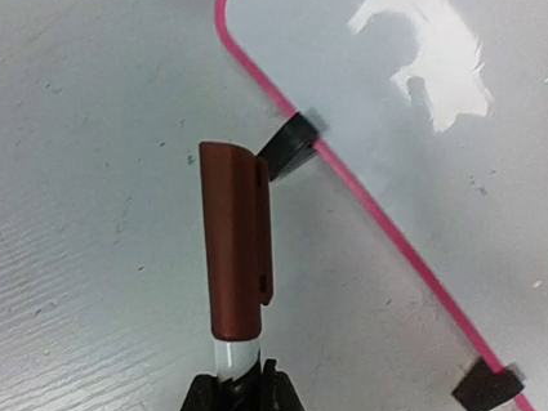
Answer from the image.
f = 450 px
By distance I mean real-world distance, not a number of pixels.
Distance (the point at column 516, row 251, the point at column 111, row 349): 7 inches
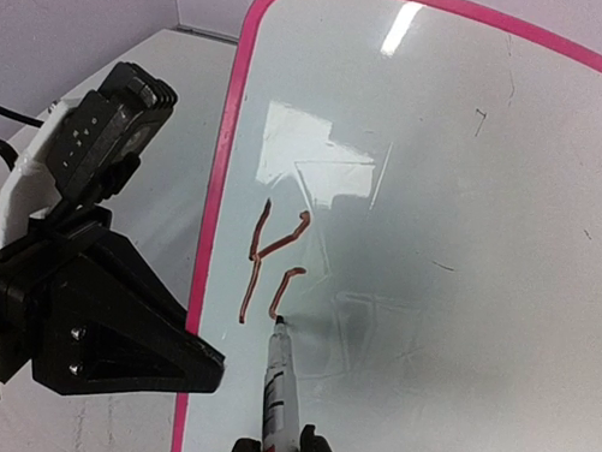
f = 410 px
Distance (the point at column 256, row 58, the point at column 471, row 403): 6 inches
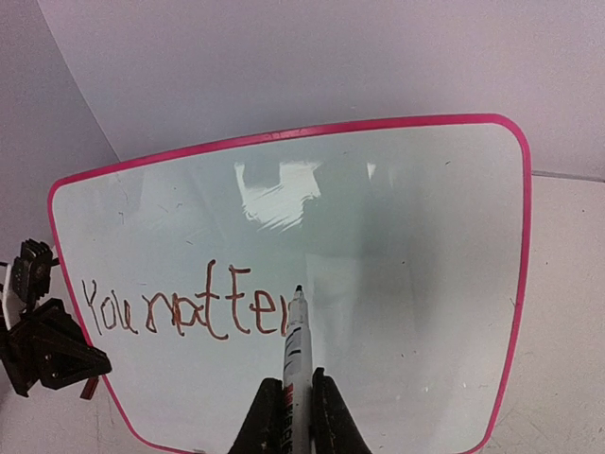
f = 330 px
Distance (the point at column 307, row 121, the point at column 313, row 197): 16 inches
